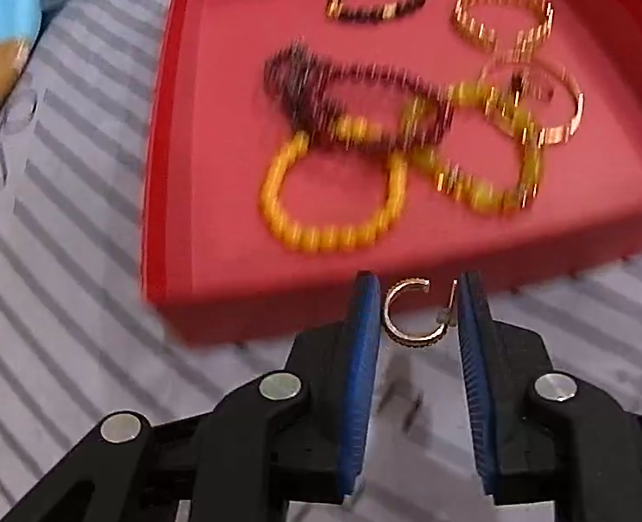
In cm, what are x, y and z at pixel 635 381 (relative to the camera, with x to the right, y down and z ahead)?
(11.4, 5.1, 17.2)

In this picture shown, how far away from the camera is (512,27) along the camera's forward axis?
0.873 ft

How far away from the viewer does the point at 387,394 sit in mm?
182

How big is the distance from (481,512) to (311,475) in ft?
0.375

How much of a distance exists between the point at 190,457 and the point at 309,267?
0.132 meters

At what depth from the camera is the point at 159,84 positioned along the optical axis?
7.68 inches

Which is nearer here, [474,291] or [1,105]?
[474,291]

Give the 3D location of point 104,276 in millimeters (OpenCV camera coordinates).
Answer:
(-91, 10, 212)

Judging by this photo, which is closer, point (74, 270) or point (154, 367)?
point (154, 367)

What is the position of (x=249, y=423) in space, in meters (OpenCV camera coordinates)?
(-0.011, 0.025, 0.077)

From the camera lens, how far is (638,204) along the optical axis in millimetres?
151

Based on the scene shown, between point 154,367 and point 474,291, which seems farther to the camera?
point 154,367

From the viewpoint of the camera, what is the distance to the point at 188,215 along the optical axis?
0.217m

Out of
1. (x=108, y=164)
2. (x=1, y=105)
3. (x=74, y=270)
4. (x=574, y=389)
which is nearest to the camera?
(x=574, y=389)

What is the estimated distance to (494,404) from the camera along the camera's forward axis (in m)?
0.078

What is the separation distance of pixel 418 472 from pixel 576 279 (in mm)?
97

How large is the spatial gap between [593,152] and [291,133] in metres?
0.143

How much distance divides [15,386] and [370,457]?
14.2 cm

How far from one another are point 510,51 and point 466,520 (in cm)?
23.1

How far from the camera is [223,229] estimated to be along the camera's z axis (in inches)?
8.59

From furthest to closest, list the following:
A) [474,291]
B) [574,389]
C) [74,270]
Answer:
1. [74,270]
2. [474,291]
3. [574,389]

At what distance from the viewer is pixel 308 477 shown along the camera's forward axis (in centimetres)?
7.4

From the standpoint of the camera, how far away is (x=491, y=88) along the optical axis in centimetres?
23.5
